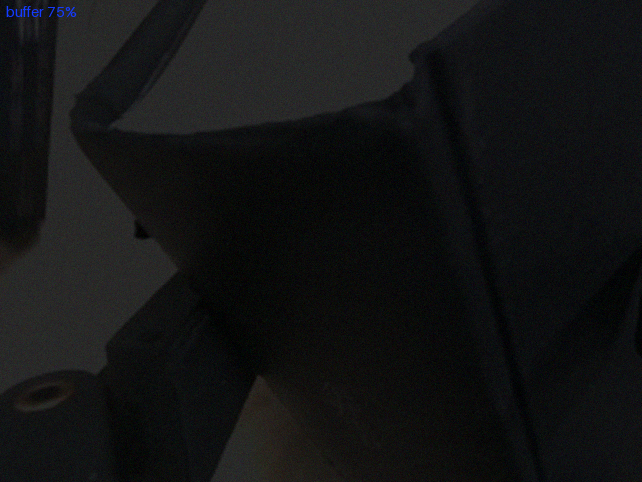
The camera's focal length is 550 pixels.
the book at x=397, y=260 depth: 2.5 inches
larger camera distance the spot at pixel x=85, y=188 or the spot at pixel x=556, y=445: the spot at pixel x=85, y=188
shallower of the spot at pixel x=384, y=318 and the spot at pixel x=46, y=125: the spot at pixel x=384, y=318
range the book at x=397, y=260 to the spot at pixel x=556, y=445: 1.8 inches
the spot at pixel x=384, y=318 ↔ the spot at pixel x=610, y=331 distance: 1.5 inches
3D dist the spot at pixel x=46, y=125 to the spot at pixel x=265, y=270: 6.0 inches
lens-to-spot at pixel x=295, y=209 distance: 2.4 inches
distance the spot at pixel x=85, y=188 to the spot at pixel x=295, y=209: 8.1 inches
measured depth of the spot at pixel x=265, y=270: 2.5 inches
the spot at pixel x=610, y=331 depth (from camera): 3.2 inches
